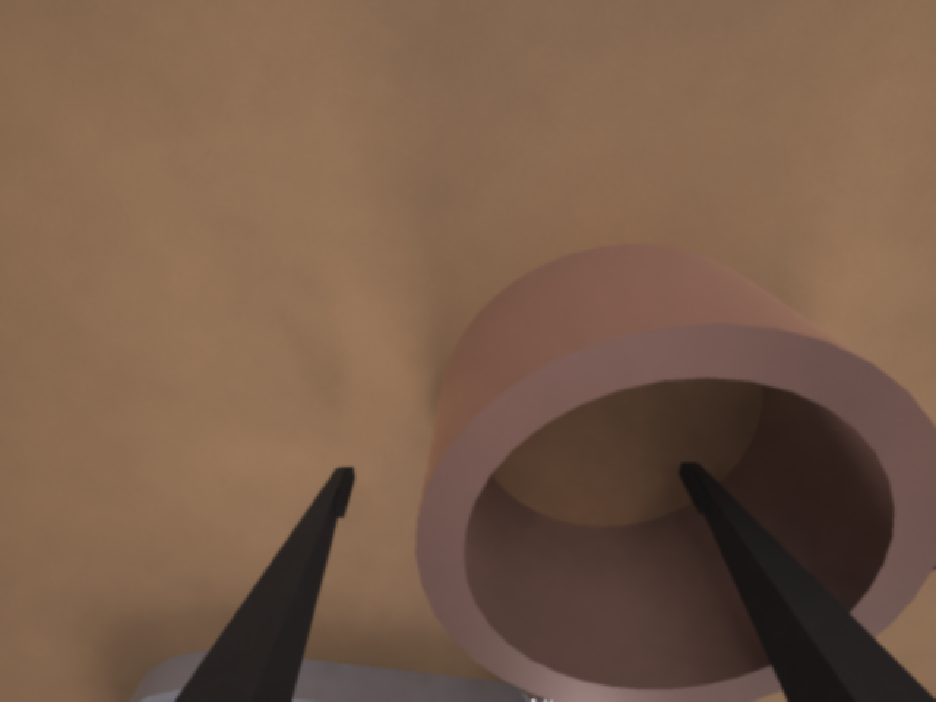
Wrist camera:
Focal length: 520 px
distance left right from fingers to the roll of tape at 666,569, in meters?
0.040 meters to the right
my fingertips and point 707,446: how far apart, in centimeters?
5.3 centimeters
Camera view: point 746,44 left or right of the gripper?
Right
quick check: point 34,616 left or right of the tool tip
Left
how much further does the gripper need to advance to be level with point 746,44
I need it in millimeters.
10 millimeters
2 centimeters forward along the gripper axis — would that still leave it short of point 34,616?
No
